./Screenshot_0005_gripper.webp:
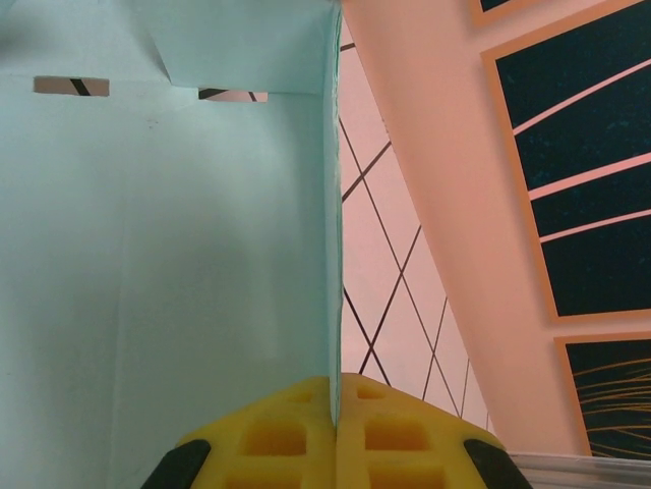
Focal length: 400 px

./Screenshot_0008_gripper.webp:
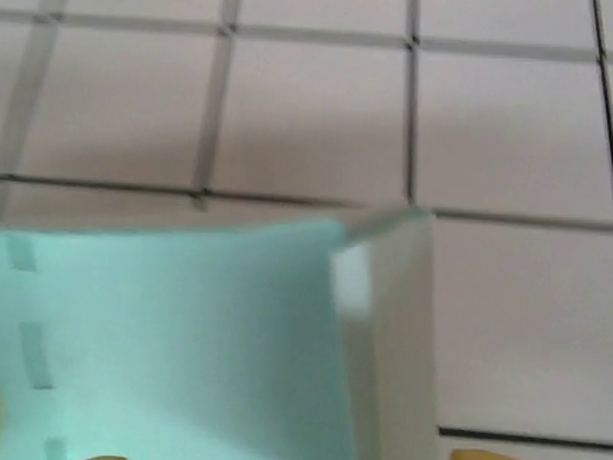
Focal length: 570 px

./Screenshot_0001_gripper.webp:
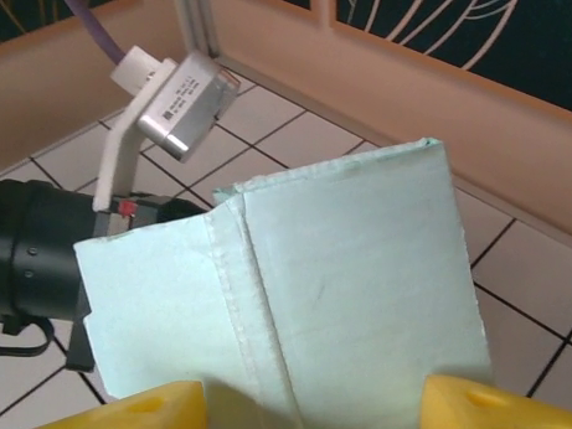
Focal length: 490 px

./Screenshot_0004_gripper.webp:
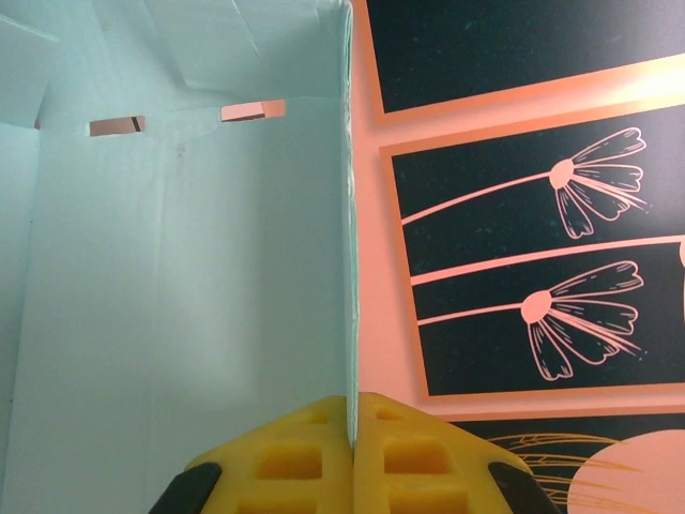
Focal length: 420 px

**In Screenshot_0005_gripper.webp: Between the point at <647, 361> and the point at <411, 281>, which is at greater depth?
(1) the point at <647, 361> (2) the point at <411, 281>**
1

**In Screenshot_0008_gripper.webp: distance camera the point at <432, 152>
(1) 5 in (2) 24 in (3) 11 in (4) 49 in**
3

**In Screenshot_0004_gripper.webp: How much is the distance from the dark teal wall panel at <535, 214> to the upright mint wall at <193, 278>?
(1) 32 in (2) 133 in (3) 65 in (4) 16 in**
4

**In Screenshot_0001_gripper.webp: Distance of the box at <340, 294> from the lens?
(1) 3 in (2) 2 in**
1

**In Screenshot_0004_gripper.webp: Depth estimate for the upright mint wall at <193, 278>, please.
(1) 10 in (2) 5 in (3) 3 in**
2

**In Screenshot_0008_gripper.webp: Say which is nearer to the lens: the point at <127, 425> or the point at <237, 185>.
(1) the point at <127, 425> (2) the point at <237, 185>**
1

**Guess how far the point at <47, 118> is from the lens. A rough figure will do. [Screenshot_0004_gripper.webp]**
5 in.

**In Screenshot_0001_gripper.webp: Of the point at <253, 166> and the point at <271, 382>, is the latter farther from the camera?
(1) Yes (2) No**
2

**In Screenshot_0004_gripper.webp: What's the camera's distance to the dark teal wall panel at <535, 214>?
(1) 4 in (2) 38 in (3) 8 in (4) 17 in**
4

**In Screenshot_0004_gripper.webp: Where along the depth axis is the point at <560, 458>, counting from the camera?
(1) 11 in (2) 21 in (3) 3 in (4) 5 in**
2

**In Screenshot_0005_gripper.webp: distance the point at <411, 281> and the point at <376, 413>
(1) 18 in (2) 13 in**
2

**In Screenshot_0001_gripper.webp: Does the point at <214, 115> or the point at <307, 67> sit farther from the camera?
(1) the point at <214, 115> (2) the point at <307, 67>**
2

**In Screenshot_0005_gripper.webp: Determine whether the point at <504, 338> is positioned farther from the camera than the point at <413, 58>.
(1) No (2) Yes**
2

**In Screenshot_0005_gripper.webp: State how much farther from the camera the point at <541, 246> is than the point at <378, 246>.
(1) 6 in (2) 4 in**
2

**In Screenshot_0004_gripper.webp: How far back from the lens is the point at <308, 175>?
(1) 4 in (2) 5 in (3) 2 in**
2

